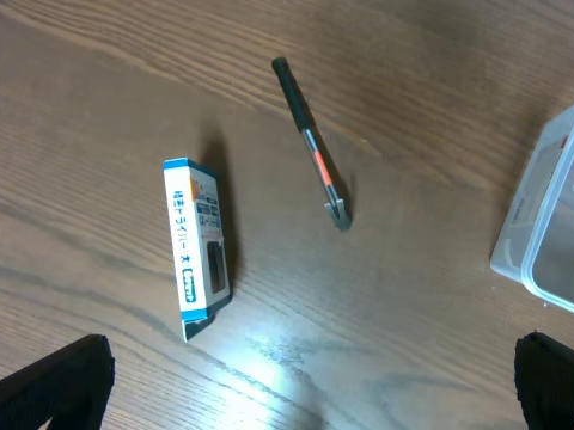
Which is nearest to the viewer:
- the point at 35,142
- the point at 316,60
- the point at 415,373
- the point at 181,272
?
the point at 181,272

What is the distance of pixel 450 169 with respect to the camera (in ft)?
1.23

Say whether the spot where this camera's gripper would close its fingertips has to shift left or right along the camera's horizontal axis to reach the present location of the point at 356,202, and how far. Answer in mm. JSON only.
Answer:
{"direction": "right", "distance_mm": 62}

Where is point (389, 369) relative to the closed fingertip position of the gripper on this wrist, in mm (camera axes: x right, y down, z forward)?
(92, 118, 278)

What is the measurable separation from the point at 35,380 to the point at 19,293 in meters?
0.42

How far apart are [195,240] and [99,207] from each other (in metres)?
0.15

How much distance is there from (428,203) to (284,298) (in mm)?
172

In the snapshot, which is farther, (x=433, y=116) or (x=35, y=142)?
(x=35, y=142)

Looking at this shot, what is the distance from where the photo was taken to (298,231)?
1.281 feet

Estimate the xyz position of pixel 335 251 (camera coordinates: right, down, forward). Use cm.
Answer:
(4.9, 3.6, 38.5)

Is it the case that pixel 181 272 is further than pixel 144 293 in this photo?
No

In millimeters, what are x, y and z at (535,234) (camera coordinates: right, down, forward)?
(187, 15, 275)

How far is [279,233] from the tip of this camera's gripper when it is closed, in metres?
0.30

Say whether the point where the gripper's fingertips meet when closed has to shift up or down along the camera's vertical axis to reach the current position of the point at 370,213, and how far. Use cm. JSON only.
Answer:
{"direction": "up", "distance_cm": 3.6}

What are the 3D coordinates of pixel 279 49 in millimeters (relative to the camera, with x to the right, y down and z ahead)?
(-7, -172, 404)

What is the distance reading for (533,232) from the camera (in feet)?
0.90

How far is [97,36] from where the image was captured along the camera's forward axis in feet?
1.40

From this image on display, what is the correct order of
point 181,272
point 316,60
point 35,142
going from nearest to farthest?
1. point 181,272
2. point 316,60
3. point 35,142

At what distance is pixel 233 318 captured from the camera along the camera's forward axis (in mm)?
394

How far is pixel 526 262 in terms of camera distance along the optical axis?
275mm

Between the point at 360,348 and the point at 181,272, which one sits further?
the point at 360,348

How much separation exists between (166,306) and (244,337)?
0.278 ft

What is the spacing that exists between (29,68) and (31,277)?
22.0cm

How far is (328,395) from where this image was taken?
1.242 feet

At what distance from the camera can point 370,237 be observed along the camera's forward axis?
0.38 m

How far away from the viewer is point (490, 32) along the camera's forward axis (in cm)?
37.8

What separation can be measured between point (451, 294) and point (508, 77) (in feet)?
0.75
